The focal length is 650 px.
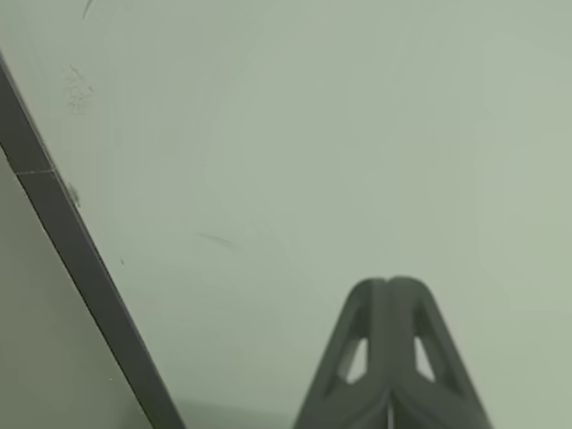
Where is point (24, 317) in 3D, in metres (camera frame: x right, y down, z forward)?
(-0.255, 0.103, 0.688)

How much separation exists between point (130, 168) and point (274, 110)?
172mm

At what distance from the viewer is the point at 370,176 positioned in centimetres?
59.3

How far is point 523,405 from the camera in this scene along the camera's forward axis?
0.703 m

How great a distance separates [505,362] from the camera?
0.677 metres

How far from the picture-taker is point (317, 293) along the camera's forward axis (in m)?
0.700

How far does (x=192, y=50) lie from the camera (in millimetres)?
568

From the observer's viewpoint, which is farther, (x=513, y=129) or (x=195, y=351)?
(x=195, y=351)

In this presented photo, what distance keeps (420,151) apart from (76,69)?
31.6cm

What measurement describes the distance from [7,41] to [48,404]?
0.361m

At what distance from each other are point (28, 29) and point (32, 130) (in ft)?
0.347

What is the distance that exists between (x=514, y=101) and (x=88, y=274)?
0.504m

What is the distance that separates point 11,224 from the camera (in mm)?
682

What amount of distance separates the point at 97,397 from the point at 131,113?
0.346 metres

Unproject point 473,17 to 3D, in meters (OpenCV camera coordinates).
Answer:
(0.142, -0.150, 0.479)

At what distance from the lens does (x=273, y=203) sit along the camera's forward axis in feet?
2.115

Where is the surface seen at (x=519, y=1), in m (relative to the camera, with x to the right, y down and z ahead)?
(0.173, -0.158, 0.461)

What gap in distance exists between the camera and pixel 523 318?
63.6 cm

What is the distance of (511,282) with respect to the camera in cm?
61.5
